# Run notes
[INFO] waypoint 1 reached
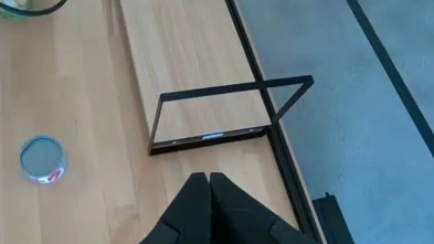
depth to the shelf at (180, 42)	0.6 m.
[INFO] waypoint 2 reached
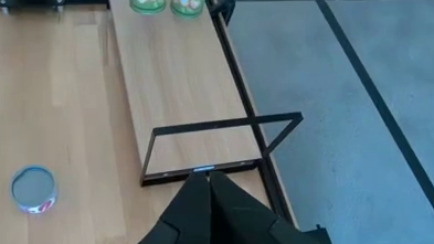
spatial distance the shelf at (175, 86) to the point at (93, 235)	0.3 m.
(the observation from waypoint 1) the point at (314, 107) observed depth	1.8 m.
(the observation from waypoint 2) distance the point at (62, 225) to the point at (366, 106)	1.8 m.
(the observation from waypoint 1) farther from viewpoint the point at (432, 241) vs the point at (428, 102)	The point at (428, 102).
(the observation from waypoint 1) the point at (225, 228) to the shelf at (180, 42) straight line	0.6 m.
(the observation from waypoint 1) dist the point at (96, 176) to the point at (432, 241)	1.6 m.
